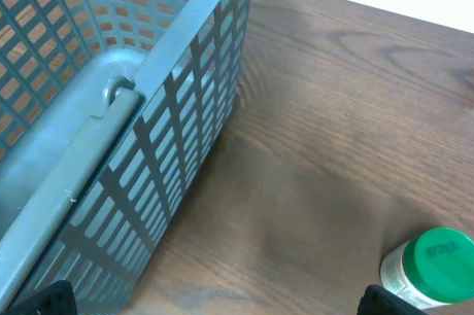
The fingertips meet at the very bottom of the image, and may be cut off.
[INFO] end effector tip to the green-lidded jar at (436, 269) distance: 0.285 m
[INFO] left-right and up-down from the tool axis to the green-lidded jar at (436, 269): right: 0.196 m, then down: 0.126 m
